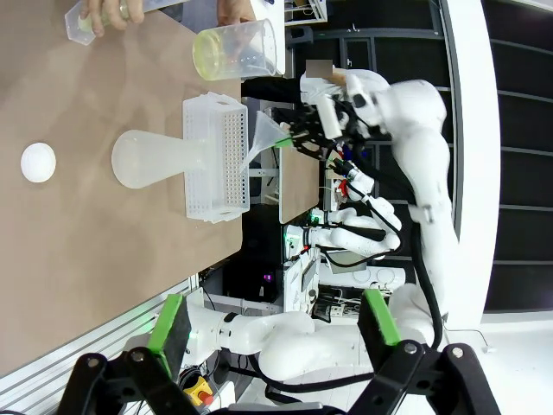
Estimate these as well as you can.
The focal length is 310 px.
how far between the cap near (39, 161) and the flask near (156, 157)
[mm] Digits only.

277

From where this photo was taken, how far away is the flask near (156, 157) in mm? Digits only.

588

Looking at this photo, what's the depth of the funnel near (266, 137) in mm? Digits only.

662

